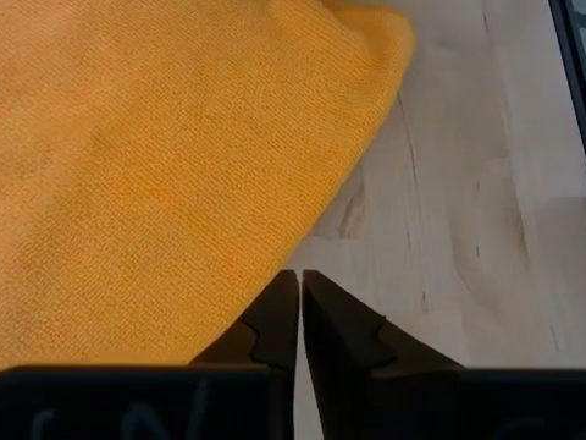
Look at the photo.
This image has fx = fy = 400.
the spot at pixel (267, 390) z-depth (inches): 1.3
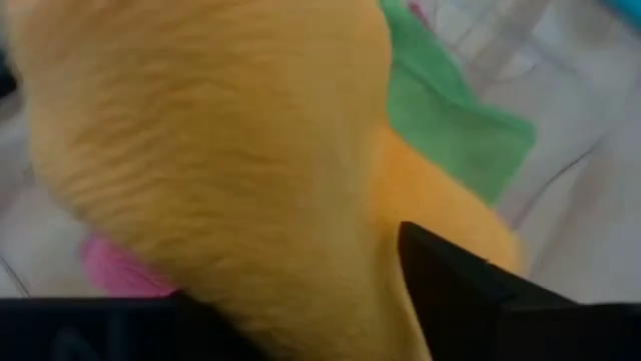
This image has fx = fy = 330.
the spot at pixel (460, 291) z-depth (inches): 2.8
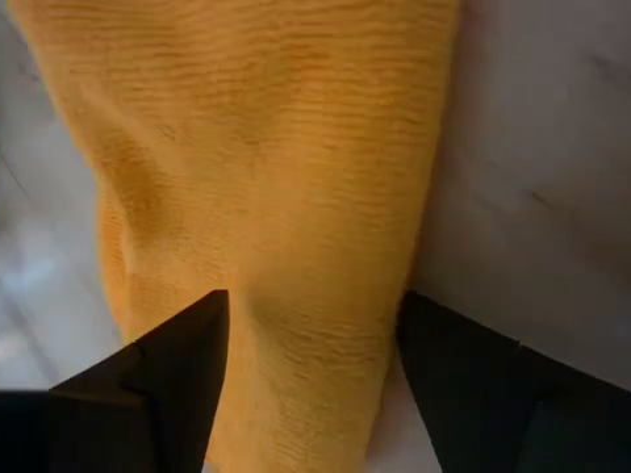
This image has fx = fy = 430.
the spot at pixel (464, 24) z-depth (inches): 3.3
